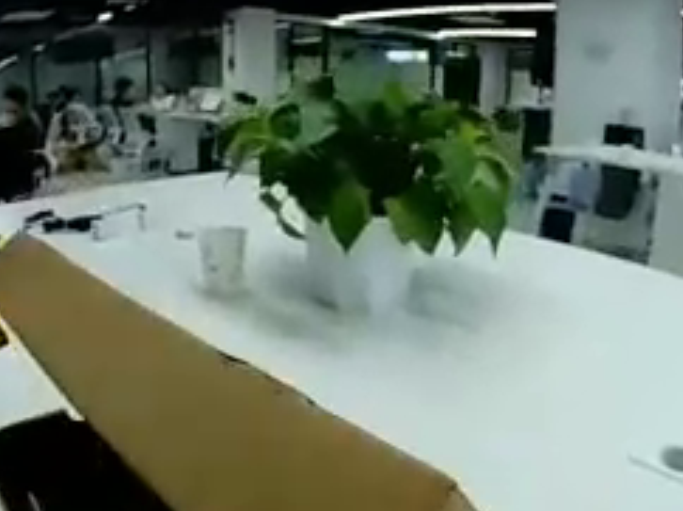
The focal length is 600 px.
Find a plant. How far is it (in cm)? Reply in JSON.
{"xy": [421, 165], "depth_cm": 66.9}
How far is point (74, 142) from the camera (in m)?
5.62
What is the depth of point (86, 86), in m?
5.99
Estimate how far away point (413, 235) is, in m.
0.67
